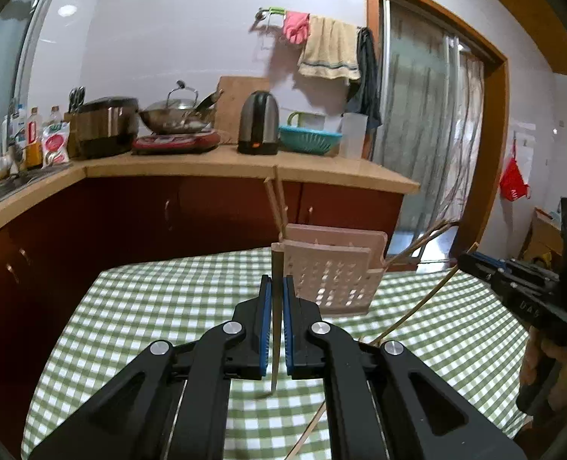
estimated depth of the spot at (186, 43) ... 83 centimetres
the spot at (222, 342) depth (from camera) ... 7 centimetres
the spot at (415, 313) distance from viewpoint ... 41 centimetres
